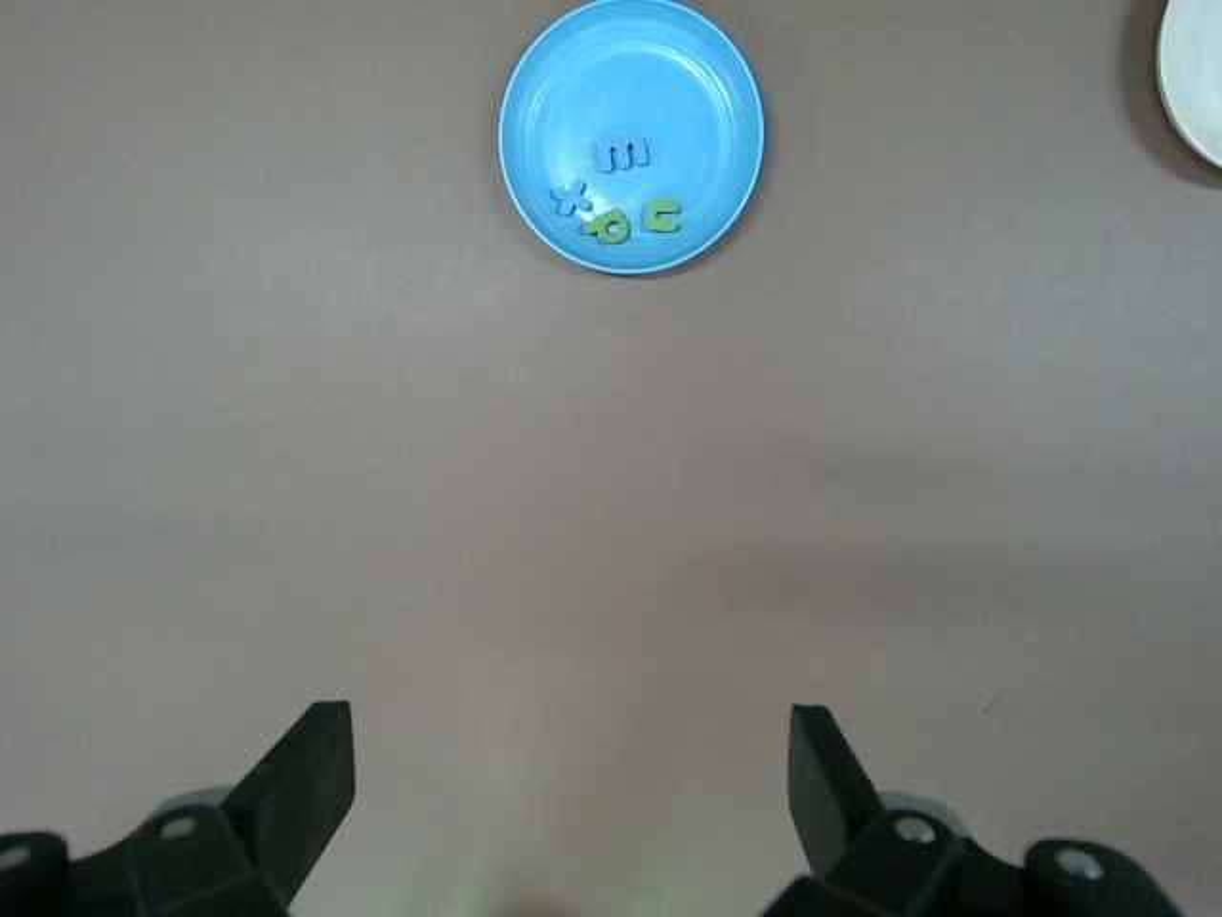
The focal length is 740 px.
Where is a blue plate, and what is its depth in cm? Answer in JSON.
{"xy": [718, 86], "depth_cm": 55.8}
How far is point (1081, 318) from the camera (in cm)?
58.4
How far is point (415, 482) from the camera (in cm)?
62.7
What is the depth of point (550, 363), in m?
0.61
